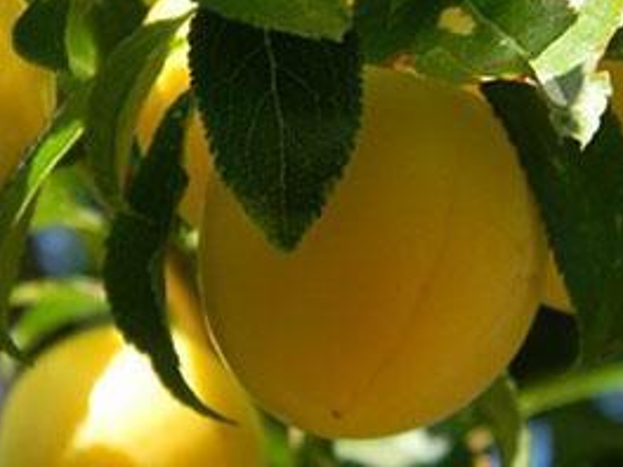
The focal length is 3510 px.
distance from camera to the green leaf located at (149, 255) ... 35.3 cm.
